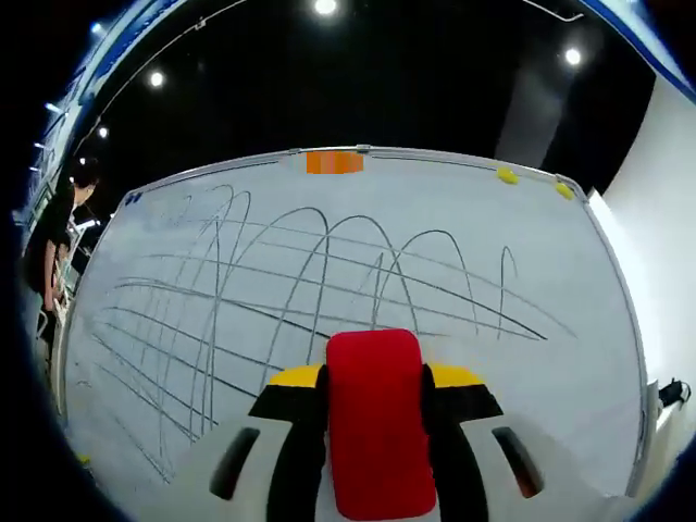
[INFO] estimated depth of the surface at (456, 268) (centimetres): 16
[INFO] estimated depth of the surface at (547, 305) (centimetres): 14
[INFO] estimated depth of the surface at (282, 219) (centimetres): 20
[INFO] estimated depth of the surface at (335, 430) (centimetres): 8
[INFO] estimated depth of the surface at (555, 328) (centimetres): 13
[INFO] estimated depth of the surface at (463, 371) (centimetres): 9
